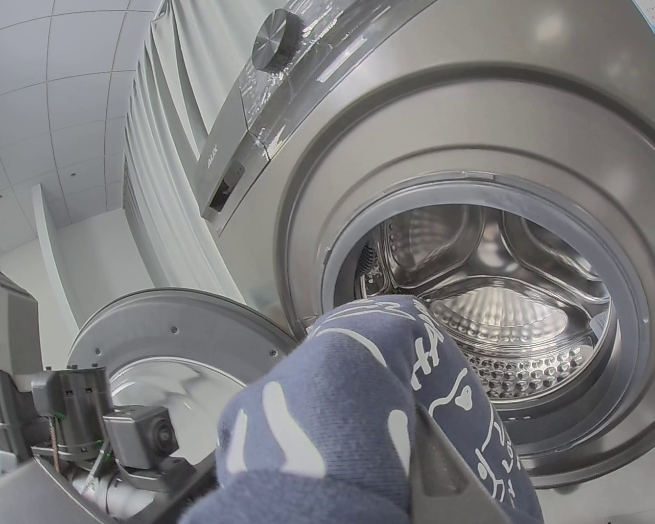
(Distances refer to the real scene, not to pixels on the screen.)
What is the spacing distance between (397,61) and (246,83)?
0.18 m

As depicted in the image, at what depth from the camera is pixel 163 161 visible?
1.52 meters

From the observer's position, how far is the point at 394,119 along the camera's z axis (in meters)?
0.17

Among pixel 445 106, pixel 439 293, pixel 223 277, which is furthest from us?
pixel 223 277

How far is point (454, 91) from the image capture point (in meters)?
0.13

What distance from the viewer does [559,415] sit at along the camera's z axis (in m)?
0.18

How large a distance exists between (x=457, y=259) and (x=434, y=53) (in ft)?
1.37

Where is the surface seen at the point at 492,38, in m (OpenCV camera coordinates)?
(0.089, -0.135, 0.098)

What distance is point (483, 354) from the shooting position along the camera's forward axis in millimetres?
449

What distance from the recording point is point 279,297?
360mm

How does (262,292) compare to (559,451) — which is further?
(262,292)

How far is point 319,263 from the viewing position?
28.3cm

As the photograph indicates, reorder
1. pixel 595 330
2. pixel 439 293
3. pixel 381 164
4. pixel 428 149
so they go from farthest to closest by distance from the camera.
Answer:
pixel 439 293 → pixel 595 330 → pixel 381 164 → pixel 428 149

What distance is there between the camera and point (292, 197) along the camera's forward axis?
0.887 ft

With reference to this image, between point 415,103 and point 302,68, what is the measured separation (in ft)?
0.34

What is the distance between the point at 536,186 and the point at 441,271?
0.41m

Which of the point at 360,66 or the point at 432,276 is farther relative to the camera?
the point at 432,276

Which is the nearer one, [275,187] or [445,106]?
[445,106]

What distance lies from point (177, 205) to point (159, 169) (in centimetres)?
35.1

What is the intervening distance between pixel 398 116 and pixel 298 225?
0.528ft

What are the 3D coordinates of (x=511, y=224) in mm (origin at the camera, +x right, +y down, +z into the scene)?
(317, -68, 365)

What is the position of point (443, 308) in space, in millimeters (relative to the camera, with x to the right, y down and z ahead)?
(263, 109, 538)

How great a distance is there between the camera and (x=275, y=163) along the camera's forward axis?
0.850 feet
